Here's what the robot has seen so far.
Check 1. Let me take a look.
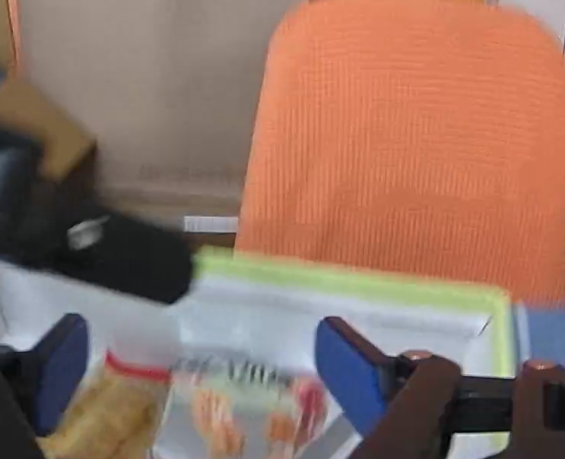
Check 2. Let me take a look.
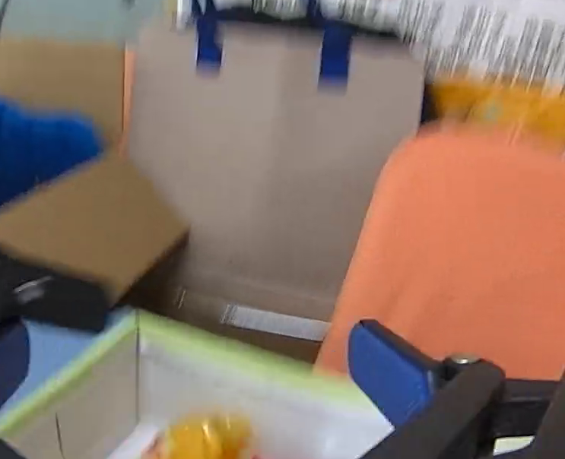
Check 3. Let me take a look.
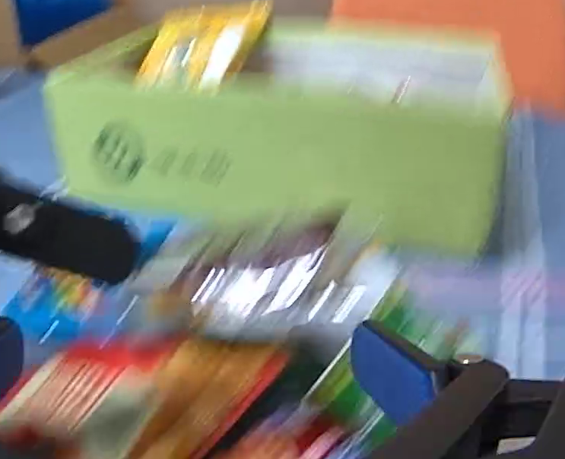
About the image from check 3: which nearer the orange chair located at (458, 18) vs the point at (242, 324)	point at (242, 324)
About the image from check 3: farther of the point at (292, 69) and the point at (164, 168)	point at (292, 69)
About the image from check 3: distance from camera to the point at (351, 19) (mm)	776
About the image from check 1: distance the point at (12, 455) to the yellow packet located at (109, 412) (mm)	208
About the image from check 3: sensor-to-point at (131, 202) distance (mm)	374
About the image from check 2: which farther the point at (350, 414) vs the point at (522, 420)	point at (350, 414)
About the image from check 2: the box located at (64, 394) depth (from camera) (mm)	274
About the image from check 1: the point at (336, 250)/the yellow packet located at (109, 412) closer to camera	yellow packet located at (109, 412)
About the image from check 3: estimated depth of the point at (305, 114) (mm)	301
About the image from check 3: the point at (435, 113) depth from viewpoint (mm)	276
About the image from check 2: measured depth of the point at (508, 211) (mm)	621
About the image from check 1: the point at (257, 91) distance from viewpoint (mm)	744
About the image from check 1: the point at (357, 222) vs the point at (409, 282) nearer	point at (409, 282)
